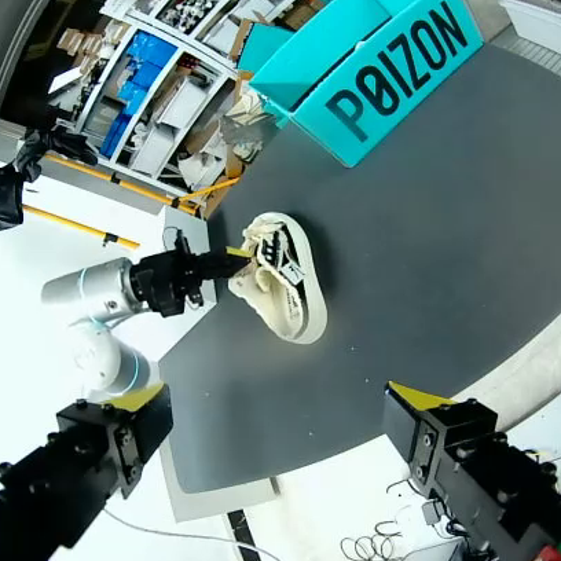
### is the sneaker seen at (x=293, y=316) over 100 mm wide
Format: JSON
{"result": true}

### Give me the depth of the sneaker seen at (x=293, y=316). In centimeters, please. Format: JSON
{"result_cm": 44.1}

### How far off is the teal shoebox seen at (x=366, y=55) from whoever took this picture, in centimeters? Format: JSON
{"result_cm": 30.3}

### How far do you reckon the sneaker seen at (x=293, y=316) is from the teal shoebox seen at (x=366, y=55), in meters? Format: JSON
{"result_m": 0.415}

